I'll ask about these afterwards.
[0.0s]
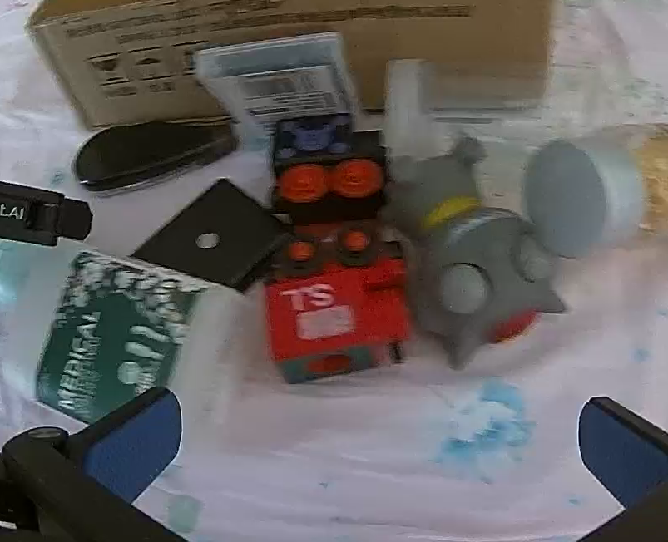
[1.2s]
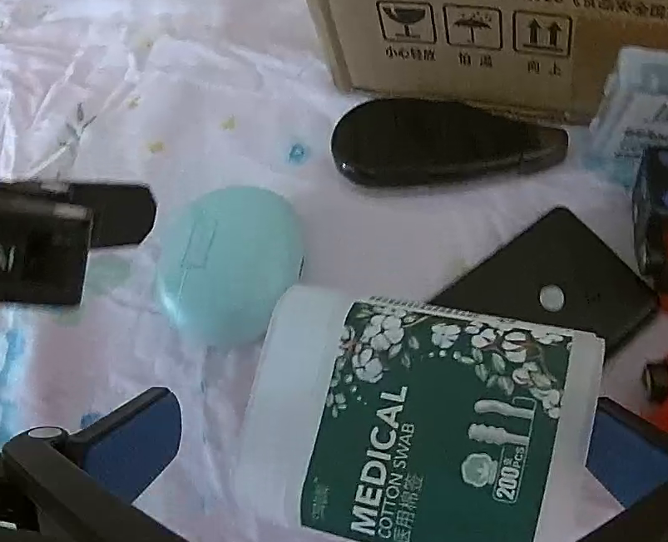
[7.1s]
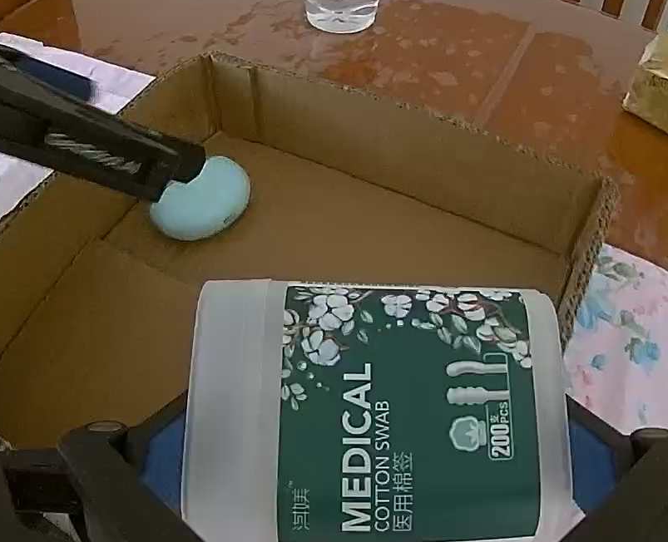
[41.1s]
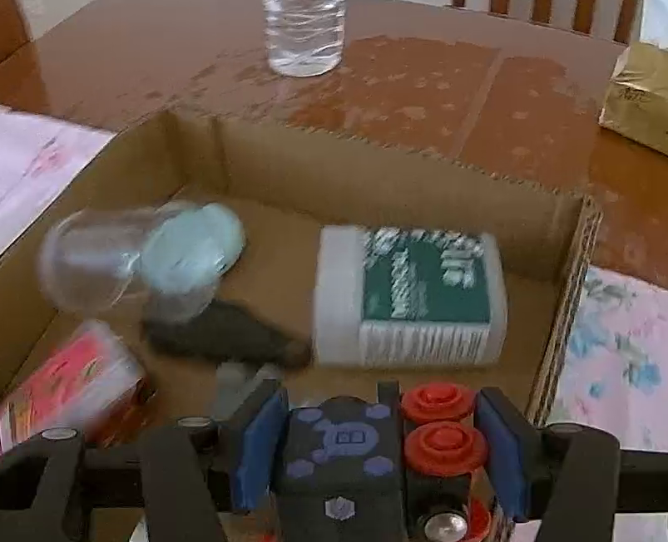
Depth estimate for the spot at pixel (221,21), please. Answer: 57.3 cm
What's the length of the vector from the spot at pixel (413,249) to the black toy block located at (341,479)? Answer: 17.6 cm
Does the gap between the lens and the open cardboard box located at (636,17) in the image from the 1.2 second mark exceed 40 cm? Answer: No
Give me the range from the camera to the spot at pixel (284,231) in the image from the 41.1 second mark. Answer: 35.6 cm
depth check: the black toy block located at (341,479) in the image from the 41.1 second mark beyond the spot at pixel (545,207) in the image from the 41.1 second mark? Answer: No
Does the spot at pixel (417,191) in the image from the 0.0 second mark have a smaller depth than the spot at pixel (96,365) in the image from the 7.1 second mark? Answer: Yes
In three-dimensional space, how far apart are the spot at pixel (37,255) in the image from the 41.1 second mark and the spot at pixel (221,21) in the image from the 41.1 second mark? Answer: 37.2 cm
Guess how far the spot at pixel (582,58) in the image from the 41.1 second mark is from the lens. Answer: 50.0 cm
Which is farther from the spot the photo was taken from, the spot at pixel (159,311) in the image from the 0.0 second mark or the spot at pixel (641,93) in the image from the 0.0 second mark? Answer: The spot at pixel (641,93) in the image from the 0.0 second mark
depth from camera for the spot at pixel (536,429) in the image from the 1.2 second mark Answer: 11.4 cm
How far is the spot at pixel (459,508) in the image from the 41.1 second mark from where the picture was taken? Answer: 12.0 cm
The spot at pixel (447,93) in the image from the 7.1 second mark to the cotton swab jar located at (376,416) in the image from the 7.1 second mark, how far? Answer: 37.2 cm
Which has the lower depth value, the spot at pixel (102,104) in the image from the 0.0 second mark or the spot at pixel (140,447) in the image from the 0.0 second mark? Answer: The spot at pixel (140,447) in the image from the 0.0 second mark
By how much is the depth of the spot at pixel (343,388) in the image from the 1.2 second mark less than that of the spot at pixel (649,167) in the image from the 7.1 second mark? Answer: 27.4 cm
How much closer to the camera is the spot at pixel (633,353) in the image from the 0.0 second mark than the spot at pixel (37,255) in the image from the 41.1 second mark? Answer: 7.8 cm
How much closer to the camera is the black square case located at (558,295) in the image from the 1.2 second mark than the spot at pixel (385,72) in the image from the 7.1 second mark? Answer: 27.3 cm
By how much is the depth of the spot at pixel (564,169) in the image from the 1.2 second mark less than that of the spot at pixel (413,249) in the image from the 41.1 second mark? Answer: 6.4 cm
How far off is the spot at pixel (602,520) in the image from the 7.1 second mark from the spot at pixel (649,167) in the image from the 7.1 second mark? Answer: 39.4 cm
